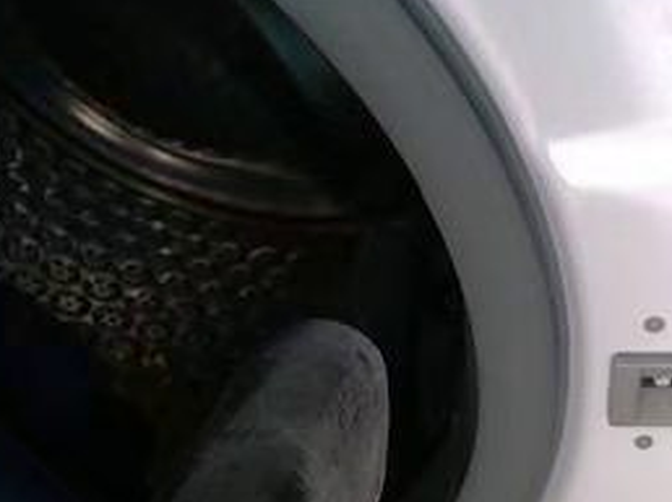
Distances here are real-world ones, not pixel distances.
The straight-line distance between the spot at (188, 498) and the spot at (504, 373) is 201mm.
Between the spot at (504, 420) and the spot at (636, 422), the distance is 35mm.
Comparing the spot at (342, 407) with the spot at (504, 373), the nearer to the camera is the spot at (342, 407).
The camera's distance to the spot at (504, 420) comes out to 269mm.
From the viewpoint of this photo, the spot at (579, 378) is 255mm away.
The camera's distance to the spot at (449, 498) comes out to 304mm.
The distance from the camera to the spot at (188, 498) is 67mm.
From the lens, the spot at (636, 422) is about 258mm away.
